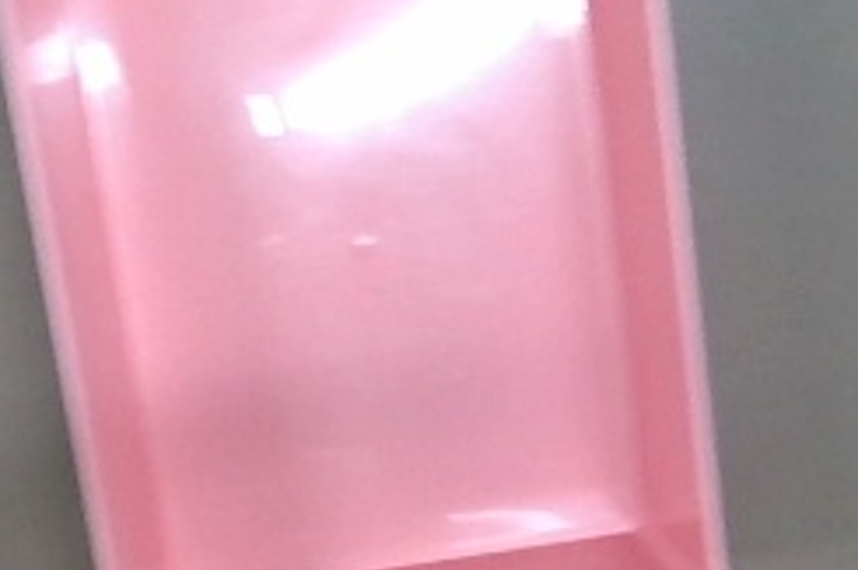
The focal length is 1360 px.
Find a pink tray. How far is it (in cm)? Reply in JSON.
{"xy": [337, 61], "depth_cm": 59.3}
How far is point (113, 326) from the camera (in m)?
0.595
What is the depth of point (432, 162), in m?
0.602
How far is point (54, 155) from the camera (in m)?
0.533
